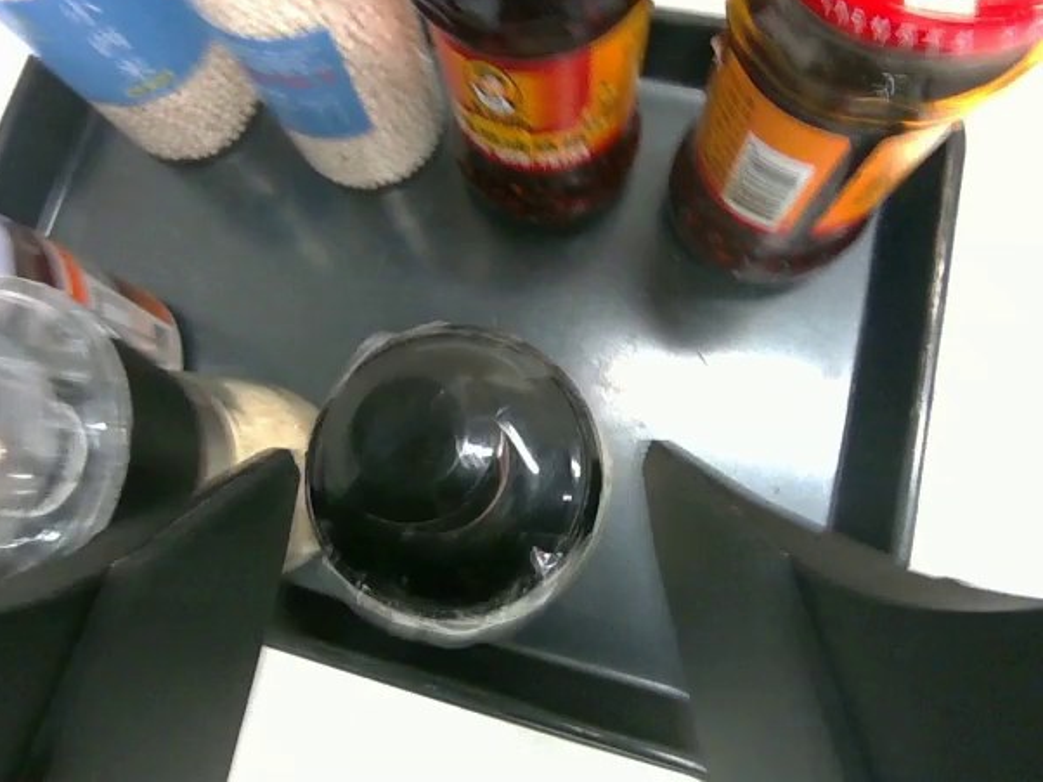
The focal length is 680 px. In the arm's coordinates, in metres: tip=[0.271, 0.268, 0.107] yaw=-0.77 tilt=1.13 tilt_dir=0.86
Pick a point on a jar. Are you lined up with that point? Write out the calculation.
Jar: pixel (856, 52)
Spot straight below the gripper: (511, 493)
Error right in the picture ~ 0.078 m
Error up in the picture ~ 0.069 m
Picture right, in the arm's axes = (cos(yaw), sin(yaw)) = (cos(-0.77), sin(-0.77)) = (0.718, -0.696)
Picture up, in the arm's axes = (-sin(yaw), cos(yaw)) = (0.696, 0.718)
Move = error right * picture right + error up * picture up = 0.078 * (0.718, -0.696) + 0.069 * (0.696, 0.718) = (0.104, -0.005) m
New position = tip + move = (0.271, 0.268) + (0.104, -0.005) = (0.375, 0.263) m
Distance to move = sqrt(0.104**2 + (-0.005)**2) = 0.104 m
Lined up (within 0.02 m)? 0.104 >= 0.02, so no
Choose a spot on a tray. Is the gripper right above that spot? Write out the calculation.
Tray: pixel (797, 391)
Spot straight below the gripper: (511, 493)
Error right in the picture ~ 0.097 m
Error up in the picture ~ 0.032 m
Picture right, in the arm's axes = (cos(yaw), sin(yaw)) = (cos(-0.77), sin(-0.77)) = (0.718, -0.696)
Picture up, in the arm's axes = (-sin(yaw), cos(yaw)) = (0.696, 0.718)
Move = error right * picture right + error up * picture up = 0.097 * (0.718, -0.696) + 0.032 * (0.696, 0.718) = (0.092, -0.045) m
New position = tip + move = (0.271, 0.268) + (0.092, -0.045) = (0.363, 0.223) m
Distance to move = sqrt(0.092**2 + (-0.045)**2) = 0.102 m
Lined up (within 0.02 m)? 0.102 >= 0.02, so no
